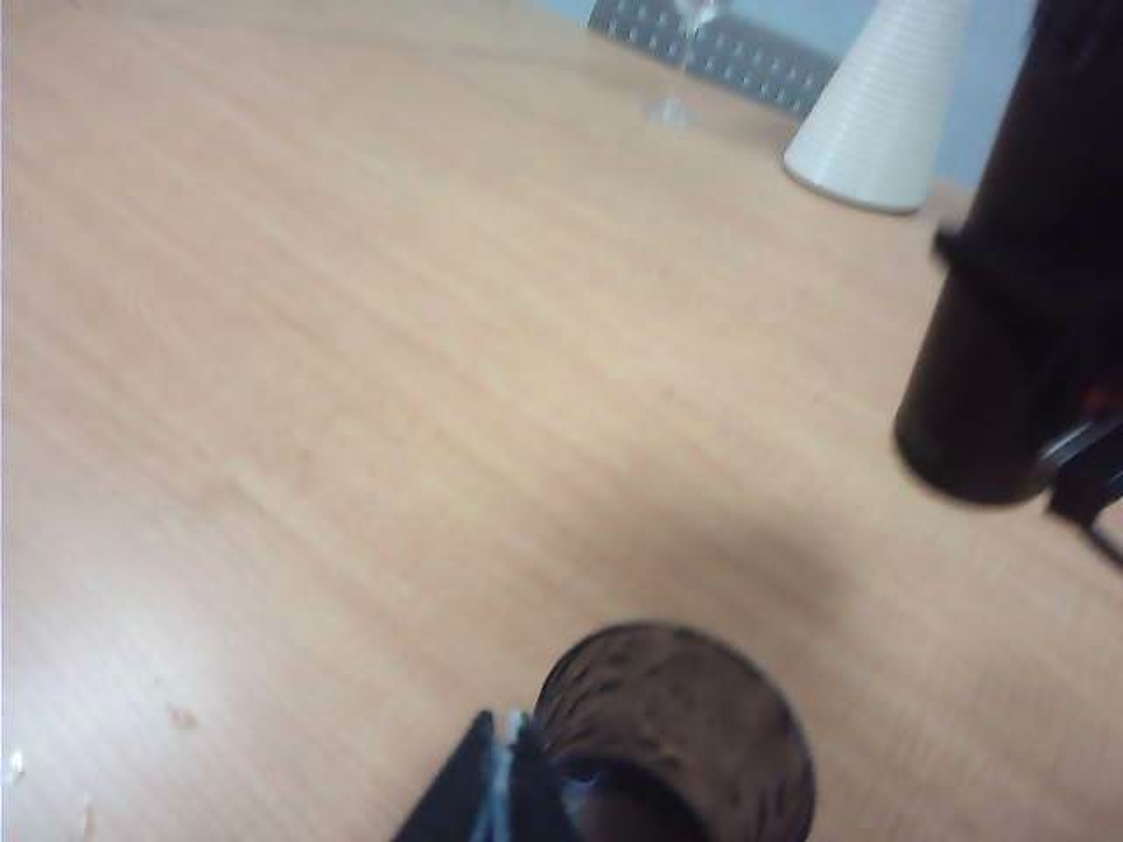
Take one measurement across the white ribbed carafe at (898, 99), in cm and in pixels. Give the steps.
Actual span ≈ 12.2 cm
Edge pixels: (828, 83), (944, 110)
Apparent span = √((944 − 828)² + (110 − 83)²) = 119 px
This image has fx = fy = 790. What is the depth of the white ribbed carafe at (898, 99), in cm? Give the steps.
Distance from the camera = focal length × actual span ÷ apparent span = 790 × 12.2 ÷ 119 = 81.0 cm
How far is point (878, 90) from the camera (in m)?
0.821
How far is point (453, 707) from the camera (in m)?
0.308
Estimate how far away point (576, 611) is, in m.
0.356
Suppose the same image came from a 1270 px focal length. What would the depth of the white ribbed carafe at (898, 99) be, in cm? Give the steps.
Distance from the camera = focal length × actual span ÷ apparent span = 1270 × 12.2 ÷ 119 = 130.2 cm
